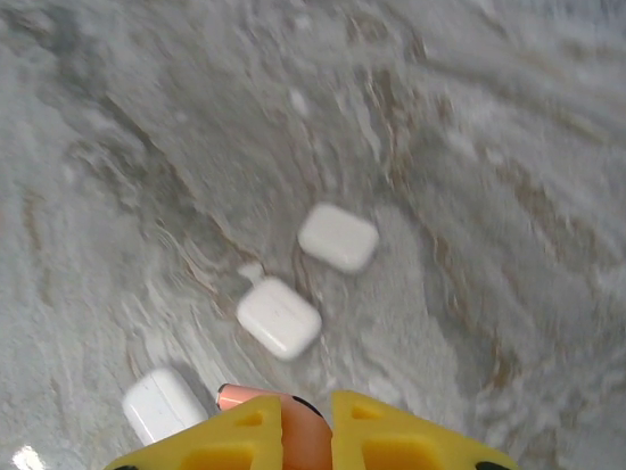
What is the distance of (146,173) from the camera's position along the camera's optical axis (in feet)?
1.313

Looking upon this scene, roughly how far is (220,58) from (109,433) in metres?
0.362

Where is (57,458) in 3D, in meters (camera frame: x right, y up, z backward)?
(-0.177, -0.155, -0.296)

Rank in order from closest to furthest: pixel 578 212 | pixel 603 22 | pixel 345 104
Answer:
pixel 578 212, pixel 345 104, pixel 603 22

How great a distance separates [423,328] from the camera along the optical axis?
33.1 centimetres

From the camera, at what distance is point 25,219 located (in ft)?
1.254

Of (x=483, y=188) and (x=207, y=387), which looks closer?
(x=207, y=387)

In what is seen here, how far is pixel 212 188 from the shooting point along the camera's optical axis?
1.283 feet

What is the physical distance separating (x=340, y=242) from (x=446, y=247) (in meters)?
0.088

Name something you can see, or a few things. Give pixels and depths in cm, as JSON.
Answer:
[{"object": "white cases", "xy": [278, 316], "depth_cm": 31.7}, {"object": "table", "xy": [482, 145], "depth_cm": 40.4}]

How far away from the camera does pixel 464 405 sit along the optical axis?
30.7 centimetres

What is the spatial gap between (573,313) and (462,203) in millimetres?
118

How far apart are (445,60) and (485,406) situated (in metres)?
0.327

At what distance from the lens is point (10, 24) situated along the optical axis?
49.6 centimetres

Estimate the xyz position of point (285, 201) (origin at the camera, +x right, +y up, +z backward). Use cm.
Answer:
(-2.4, 2.8, -38.3)

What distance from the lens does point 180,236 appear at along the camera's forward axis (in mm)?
371

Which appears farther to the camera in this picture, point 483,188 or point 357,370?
point 483,188

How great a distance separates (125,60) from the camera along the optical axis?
1.523 ft
